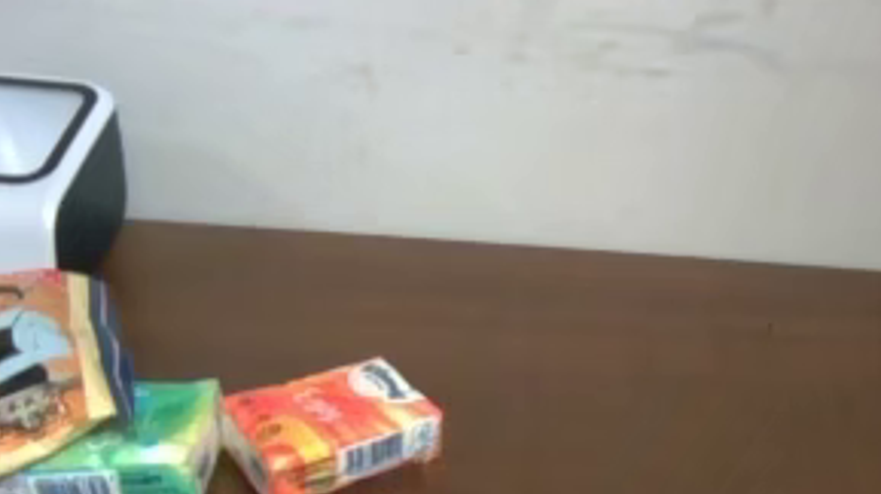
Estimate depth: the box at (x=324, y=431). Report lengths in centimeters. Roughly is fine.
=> 39 cm
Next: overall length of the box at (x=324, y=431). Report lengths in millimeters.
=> 77 mm
